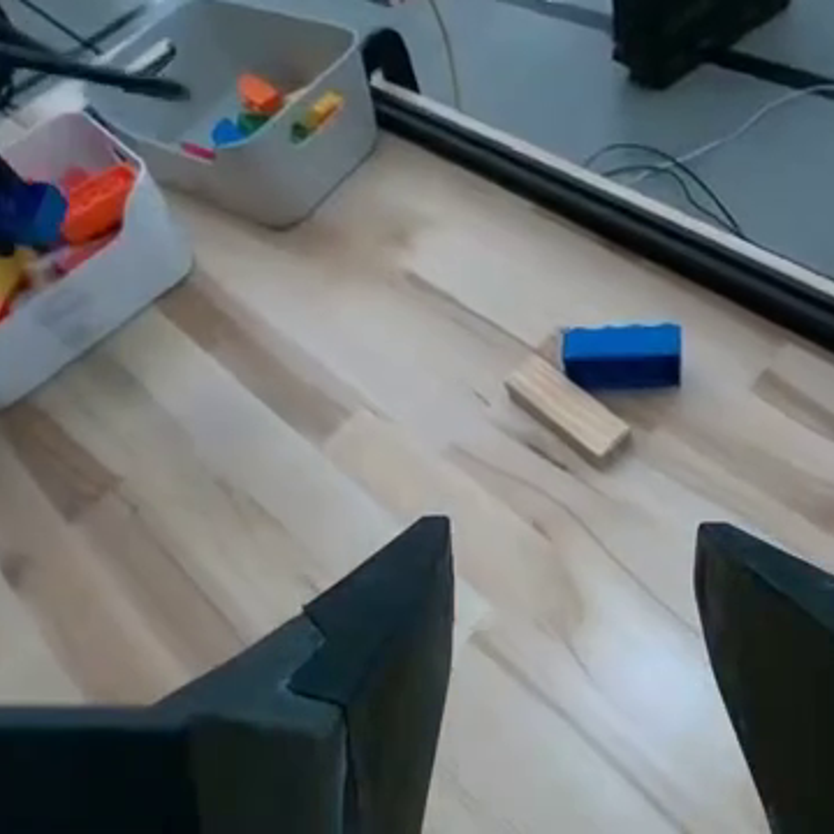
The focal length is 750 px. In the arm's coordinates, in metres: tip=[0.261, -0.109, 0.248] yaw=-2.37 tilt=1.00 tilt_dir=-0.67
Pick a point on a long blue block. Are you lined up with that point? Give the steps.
Long blue block: at (617, 357)
Where the gripper would land, going straight down: (652, 816)
Offset right in the picture ≈ 0.006 m (measured in the arm's xy plane; from this camera angle, the point appears left of the landing spot)
Offset up in the picture ≈ 0.216 m
Picture right, in the arm's axes = (cos(yaw), sin(yaw)) = (cos(-2.37), sin(-2.37)) = (-0.717, -0.697)
Picture up, in the arm's axes = (-sin(yaw), cos(yaw)) = (0.697, -0.717)
Move = offset right * picture right + offset up * picture up = 0.006 * (-0.717, -0.697) + 0.216 * (0.697, -0.717) = (0.146, -0.159) m
Target = tip + move = (0.261, -0.109) + (0.146, -0.159) = (0.407, -0.268) m
Distance to move = sqrt(0.146^2 + (-0.159)^2) = 0.216 m
Lined up (within 0.02 m)? 0.216 >= 0.02, so no
